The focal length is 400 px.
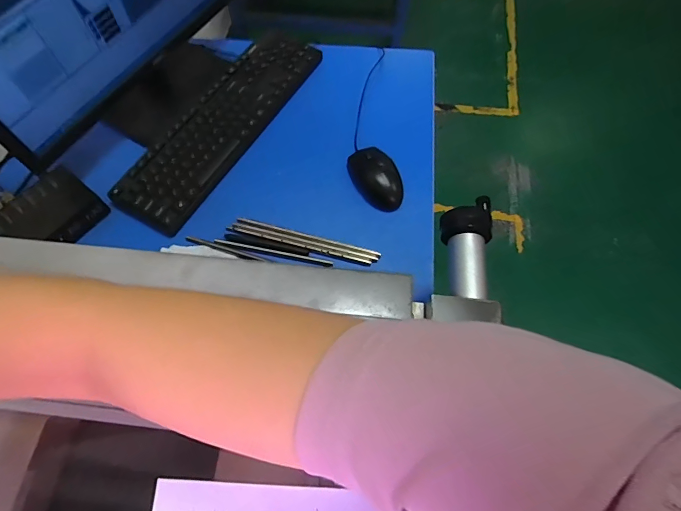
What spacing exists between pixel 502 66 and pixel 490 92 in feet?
0.309

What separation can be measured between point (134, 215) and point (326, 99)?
1.143 ft

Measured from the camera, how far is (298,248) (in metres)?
0.557

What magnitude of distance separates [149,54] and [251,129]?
0.182 m

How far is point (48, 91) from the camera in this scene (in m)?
0.490

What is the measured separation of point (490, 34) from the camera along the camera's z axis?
4.808ft

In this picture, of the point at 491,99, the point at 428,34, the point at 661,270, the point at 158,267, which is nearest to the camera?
the point at 158,267

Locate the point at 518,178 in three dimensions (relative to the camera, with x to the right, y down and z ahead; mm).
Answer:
(567, -247, 1297)

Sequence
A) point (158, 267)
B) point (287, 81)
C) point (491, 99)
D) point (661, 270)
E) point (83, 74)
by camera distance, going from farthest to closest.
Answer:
1. point (491, 99)
2. point (661, 270)
3. point (287, 81)
4. point (83, 74)
5. point (158, 267)

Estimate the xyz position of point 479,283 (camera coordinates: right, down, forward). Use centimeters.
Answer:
(12.8, 2.6, 37.5)

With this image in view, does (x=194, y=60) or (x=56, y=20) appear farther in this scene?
(x=194, y=60)

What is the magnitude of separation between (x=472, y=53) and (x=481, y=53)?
36mm

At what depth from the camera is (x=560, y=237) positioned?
123.2cm

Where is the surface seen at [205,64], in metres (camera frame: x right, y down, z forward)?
(-0.246, -0.347, 0.709)

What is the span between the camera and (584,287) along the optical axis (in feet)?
4.188

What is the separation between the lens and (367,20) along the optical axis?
1.693 meters

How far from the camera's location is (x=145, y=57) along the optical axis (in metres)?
0.584

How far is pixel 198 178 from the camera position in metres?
0.580

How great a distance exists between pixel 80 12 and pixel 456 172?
1216 mm

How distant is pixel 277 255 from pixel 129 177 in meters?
0.256

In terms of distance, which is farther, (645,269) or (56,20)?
(645,269)

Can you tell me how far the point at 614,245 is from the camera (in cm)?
112.9
